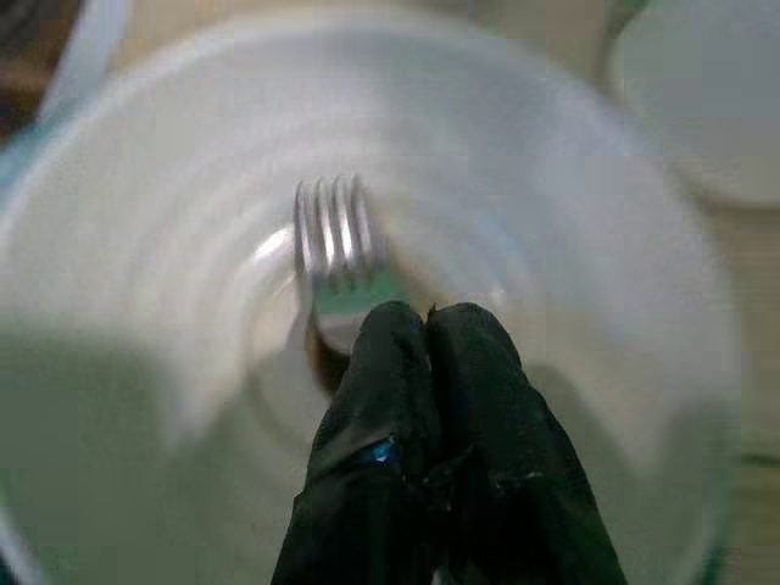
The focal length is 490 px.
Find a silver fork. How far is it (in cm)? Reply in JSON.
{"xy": [350, 277], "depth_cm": 14.3}
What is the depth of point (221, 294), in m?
0.137
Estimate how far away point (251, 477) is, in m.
0.122
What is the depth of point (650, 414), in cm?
10.9
